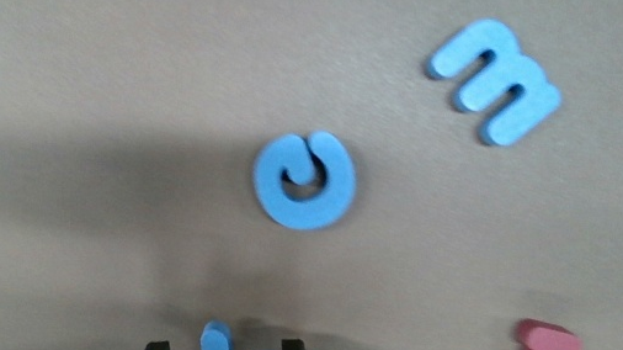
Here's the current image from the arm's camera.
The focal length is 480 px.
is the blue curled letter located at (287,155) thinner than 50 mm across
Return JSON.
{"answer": true}
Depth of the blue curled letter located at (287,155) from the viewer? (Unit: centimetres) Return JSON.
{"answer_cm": 15.2}
